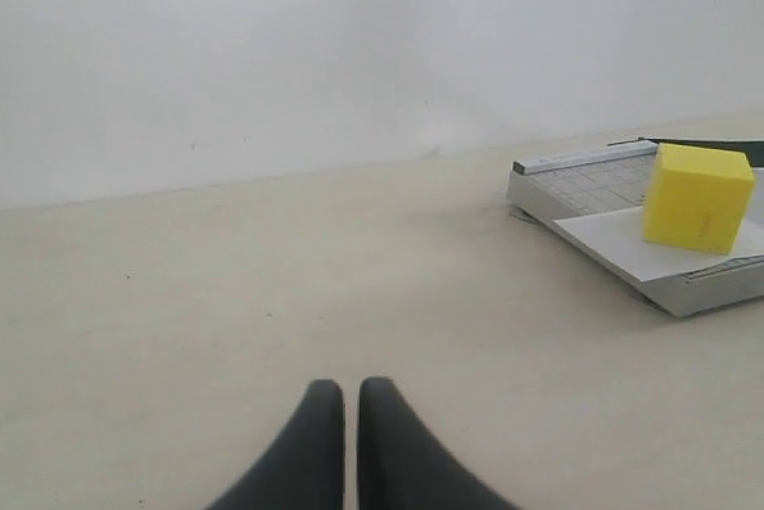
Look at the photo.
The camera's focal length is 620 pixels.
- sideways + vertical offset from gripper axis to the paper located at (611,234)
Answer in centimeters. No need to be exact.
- 22 centimeters right; 7 centimeters down
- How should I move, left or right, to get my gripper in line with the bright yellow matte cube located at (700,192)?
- right
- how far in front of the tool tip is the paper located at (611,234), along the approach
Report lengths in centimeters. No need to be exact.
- approx. 37 centimeters
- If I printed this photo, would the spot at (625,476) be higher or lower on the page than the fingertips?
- lower
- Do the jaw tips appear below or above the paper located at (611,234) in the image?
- below
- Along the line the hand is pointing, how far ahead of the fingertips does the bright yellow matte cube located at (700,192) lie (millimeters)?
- approx. 342 millimeters
